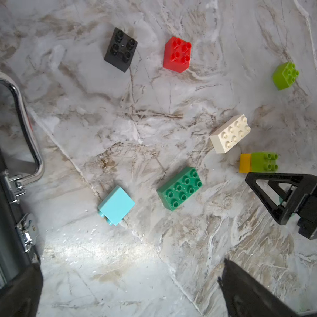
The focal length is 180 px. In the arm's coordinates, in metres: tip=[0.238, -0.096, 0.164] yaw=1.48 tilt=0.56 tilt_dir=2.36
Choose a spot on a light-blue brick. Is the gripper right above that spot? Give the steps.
Light-blue brick: pixel (117, 206)
Going straight down, the gripper lands at: (87, 204)
Gap right in the image ≈ 0.035 m
Gap up in the image ≈ -0.002 m
Image right, in the arm's axes = (cos(yaw), sin(yaw)) = (cos(1.48), sin(1.48)) = (0.091, 0.996)
Image up, in the arm's axes = (-sin(yaw), cos(yaw)) = (-0.996, 0.091)
Move = gap right × image right + gap up × image up = 0.035 × (0.091, 0.996) + (-0.002) × (-0.996, 0.091) = (0.005, 0.035) m
New position = tip + move = (0.238, -0.096) + (0.005, 0.035) = (0.243, -0.061) m
Length of the move = √(0.005² + 0.035²) = 0.035 m
Lined up (within 0.02 m)? 0.035 ≥ 0.02, so no
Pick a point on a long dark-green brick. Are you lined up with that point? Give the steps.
Long dark-green brick: pixel (179, 187)
Going straight down, the gripper lands at: (87, 204)
Gap right in the image ≈ 0.127 m
Gap up in the image ≈ 0.016 m
Image right, in the arm's axes = (cos(yaw), sin(yaw)) = (cos(1.48), sin(1.48)) = (0.091, 0.996)
Image up, in the arm's axes = (-sin(yaw), cos(yaw)) = (-0.996, 0.091)
Move = gap right × image right + gap up × image up = 0.127 × (0.091, 0.996) + 0.016 × (-0.996, 0.091) = (-0.004, 0.128) m
New position = tip + move = (0.238, -0.096) + (-0.004, 0.128) = (0.234, 0.032) m
Length of the move = √((-0.004)² + 0.128²) = 0.128 m
Lined up (within 0.02 m)? 0.128 ≥ 0.02, so no
